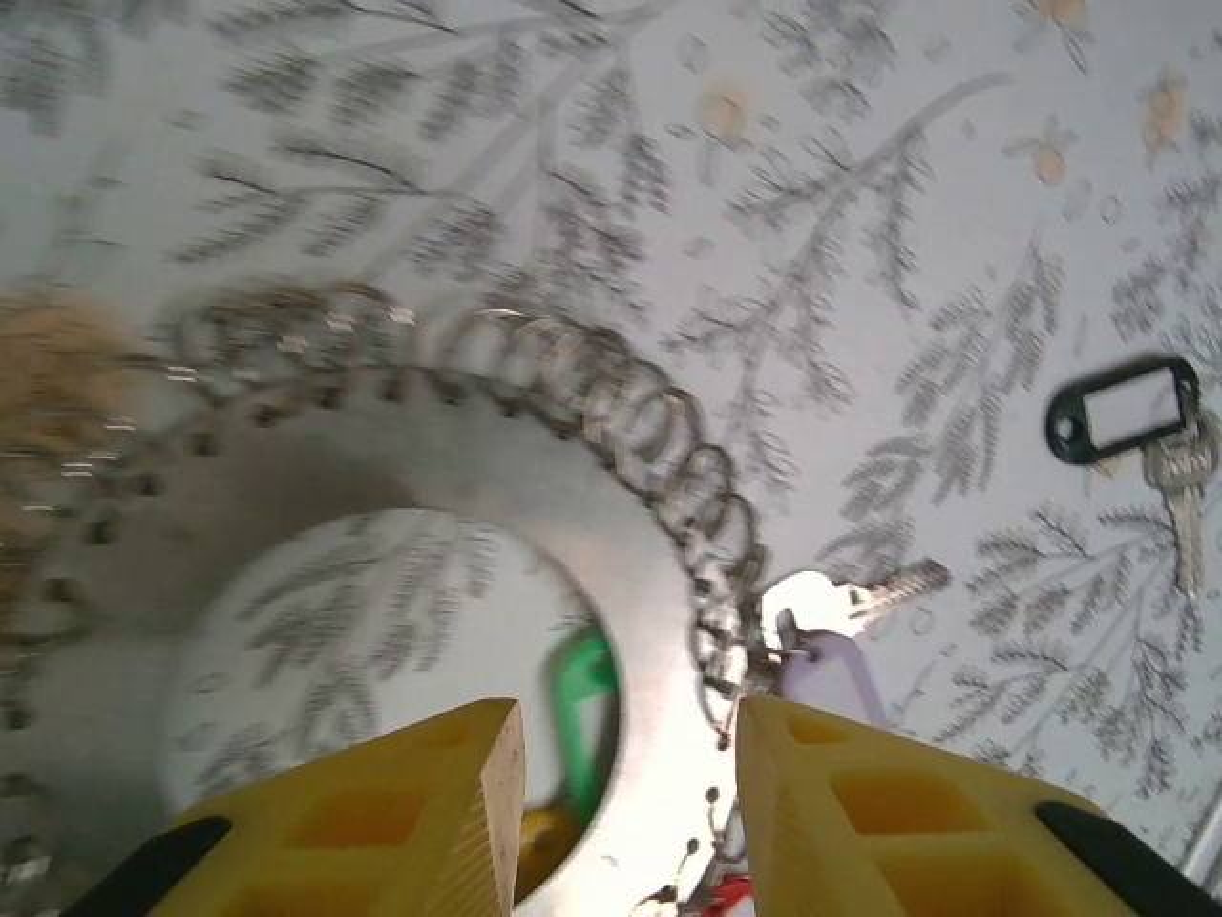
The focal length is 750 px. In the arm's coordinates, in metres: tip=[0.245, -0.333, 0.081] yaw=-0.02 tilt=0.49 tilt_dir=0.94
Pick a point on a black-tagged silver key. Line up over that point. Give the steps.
Black-tagged silver key: at (1125, 413)
Spot straight below the gripper: (538, 607)
Offset right in the image ≈ 0.158 m
Offset up in the image ≈ 0.038 m
Image right, in the arm's axes = (cos(yaw), sin(yaw)) = (cos(-0.02), sin(-0.02)) = (1.000, -0.020)
Image up, in the arm's axes = (-sin(yaw), cos(yaw)) = (0.020, 1.000)
Move = offset right * image right + offset up * image up = 0.158 * (1.000, -0.020) + 0.038 * (0.020, 1.000) = (0.159, 0.035) m
Goal = tip + move = (0.245, -0.333) + (0.159, 0.035) = (0.404, -0.298) m
Distance to move = sqrt(0.159^2 + 0.035^2) = 0.163 m
Already lined up (within 0.02 m)? 0.163 >= 0.02, so no
